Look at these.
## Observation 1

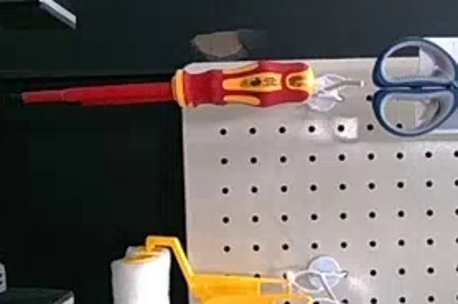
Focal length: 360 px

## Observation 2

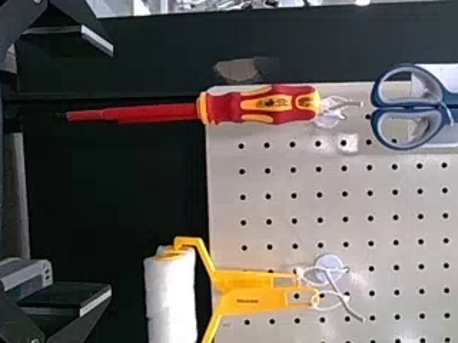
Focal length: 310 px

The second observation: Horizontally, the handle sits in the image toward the right.
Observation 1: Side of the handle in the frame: right.
